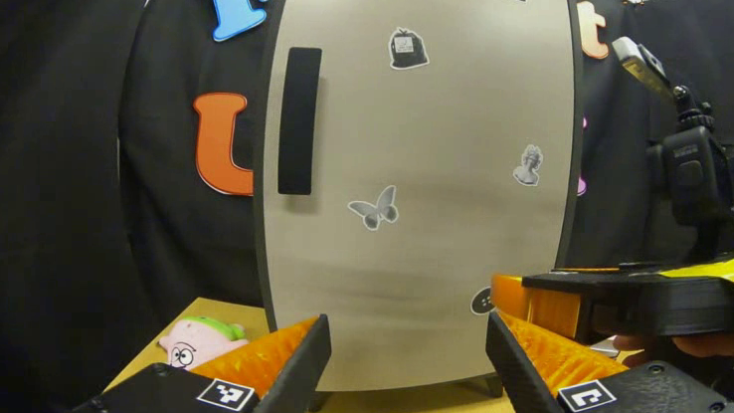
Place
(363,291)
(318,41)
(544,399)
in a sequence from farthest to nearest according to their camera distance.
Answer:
(363,291), (318,41), (544,399)

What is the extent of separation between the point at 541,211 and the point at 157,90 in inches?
37.66

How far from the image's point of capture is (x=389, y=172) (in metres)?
0.313

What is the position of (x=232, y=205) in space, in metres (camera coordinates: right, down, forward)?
(-0.345, 0.003, 0.761)

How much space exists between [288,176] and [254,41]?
633 mm

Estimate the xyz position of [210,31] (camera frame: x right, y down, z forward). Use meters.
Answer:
(-0.463, -0.526, 0.681)

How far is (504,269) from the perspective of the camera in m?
0.351

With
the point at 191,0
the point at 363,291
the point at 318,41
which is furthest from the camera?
the point at 191,0

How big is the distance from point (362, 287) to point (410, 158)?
0.535 ft

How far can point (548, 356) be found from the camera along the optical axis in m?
0.096

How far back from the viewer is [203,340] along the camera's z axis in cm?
50.2

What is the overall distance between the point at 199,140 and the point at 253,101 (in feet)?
0.607

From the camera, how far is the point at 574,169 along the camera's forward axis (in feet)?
1.090

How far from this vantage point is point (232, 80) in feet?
2.316

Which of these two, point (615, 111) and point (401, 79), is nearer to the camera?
point (401, 79)

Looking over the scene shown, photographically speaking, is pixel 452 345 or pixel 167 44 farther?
pixel 167 44

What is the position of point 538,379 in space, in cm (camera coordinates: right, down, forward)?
(5.4, 6.9, 8.2)

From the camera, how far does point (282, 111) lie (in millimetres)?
286

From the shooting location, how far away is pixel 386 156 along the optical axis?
1.012 ft

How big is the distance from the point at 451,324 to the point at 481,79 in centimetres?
33.0

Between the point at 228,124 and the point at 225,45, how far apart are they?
0.831 ft

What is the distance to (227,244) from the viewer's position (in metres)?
0.785

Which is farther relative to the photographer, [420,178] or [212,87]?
[212,87]
